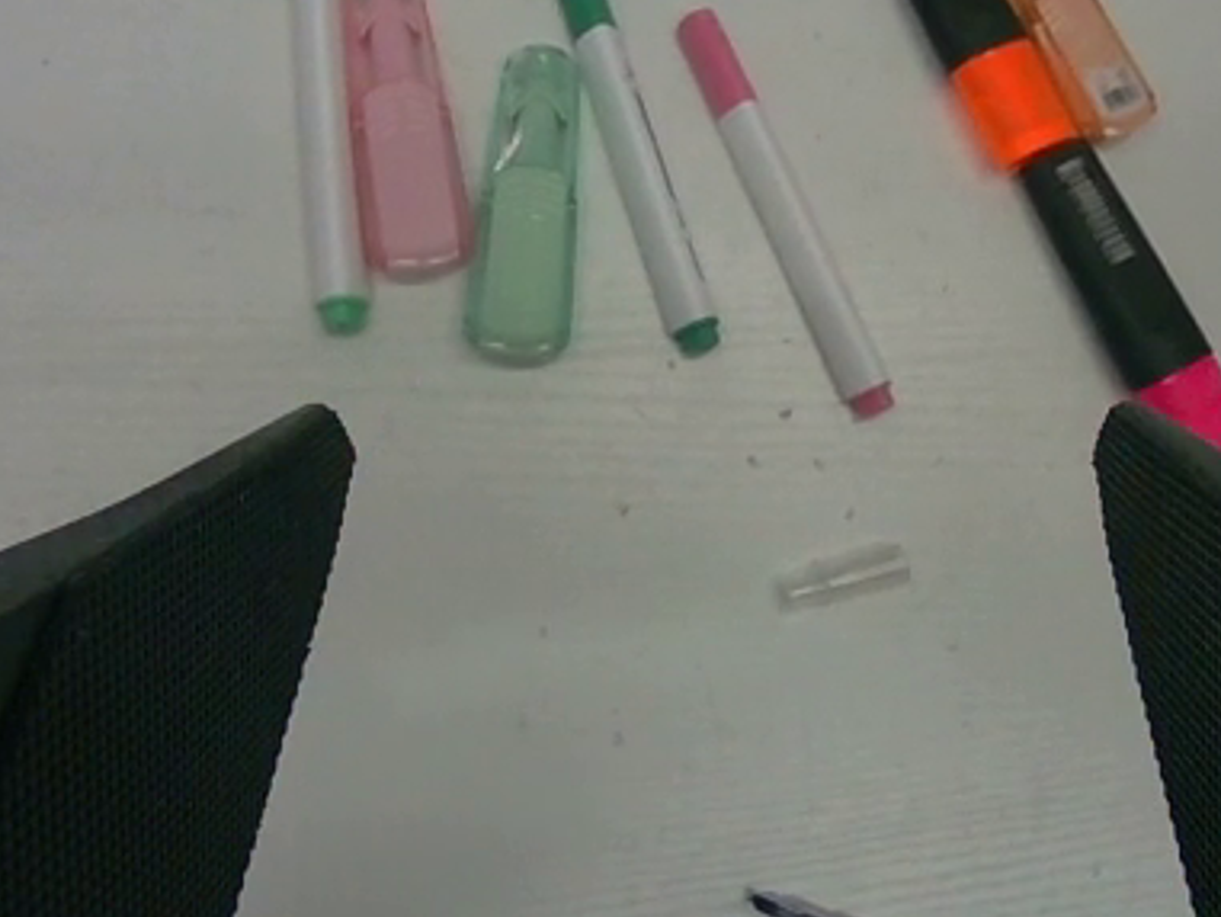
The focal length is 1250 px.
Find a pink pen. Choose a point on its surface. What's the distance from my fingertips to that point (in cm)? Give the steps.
Where the fingertips would meet: pixel (706, 501), depth ~ 14.8 cm
Pink pen: pixel (783, 210), depth ~ 34.4 cm
Ahead = object depth - fingertip depth = 34.4 - 14.8 = 19.6 cm
Right of the fingertips ~ 1.0 cm
Down from the fingertips ~ -4.8 cm
Straight-line distance = sqrt(ahead**2 + right**2 + down**2) = sqrt(19.6**2 + 1.0**2 + (-4.8)**2) = 20.2 cm
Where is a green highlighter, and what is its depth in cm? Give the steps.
Position in the image: (523, 203)
Opposite edges: (479, 201), (578, 210)
Apparent size = sqrt((578 - 479)**2 + (210 - 201)**2) = 99 px
Actual size ~ 2.6 cm
Distance = focal length * actual size / apparent size = 1250 * 2.6 / 99 = 32.8 cm
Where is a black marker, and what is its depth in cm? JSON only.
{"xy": [1052, 155], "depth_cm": 36.2}
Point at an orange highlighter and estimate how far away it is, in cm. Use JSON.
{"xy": [1068, 11], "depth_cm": 37.3}
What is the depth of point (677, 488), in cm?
32.6
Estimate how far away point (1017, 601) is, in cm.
33.9
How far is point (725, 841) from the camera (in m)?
0.307
